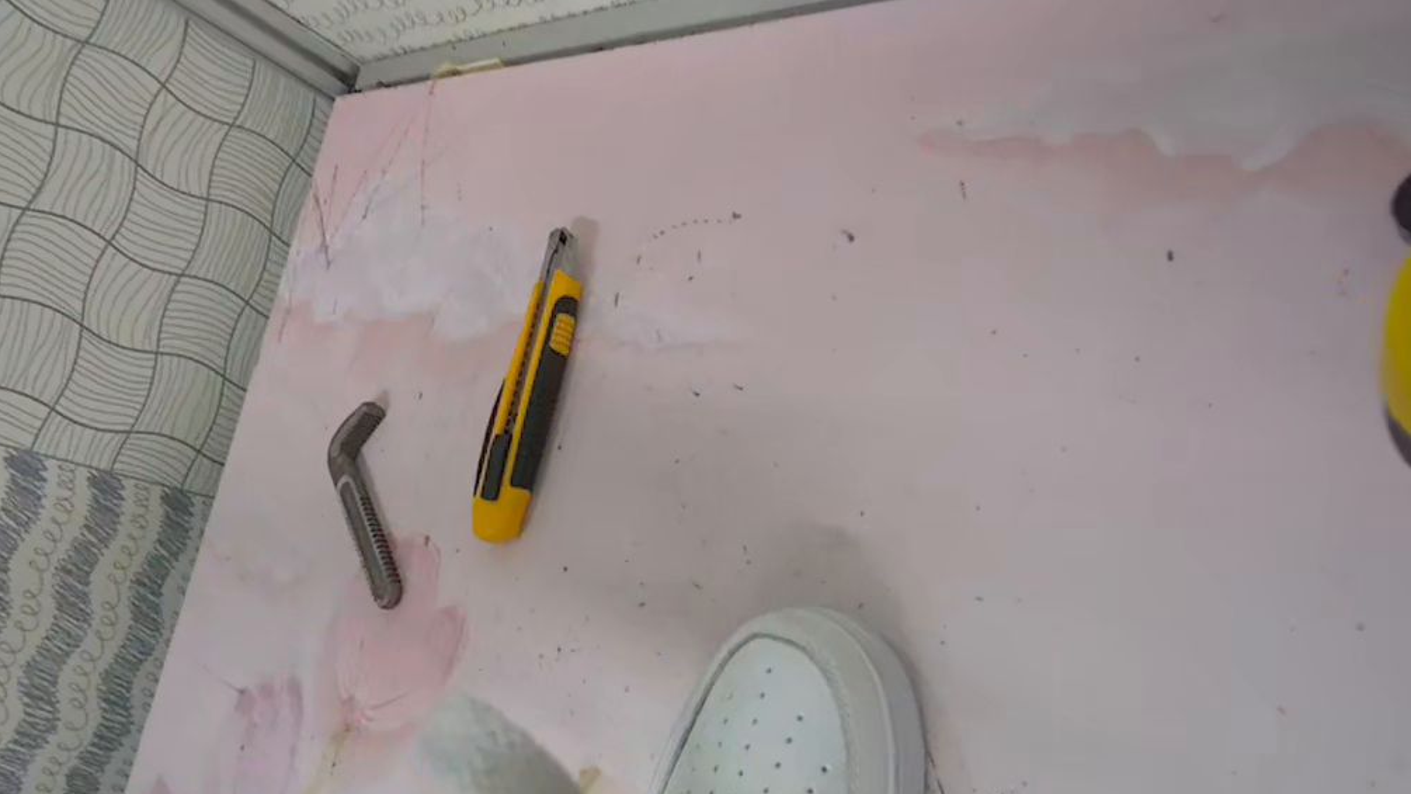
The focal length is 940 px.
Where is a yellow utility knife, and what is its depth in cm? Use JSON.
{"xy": [522, 418], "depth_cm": 47.8}
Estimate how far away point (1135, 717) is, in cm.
29.0
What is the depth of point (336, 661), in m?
0.557
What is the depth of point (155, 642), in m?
0.736
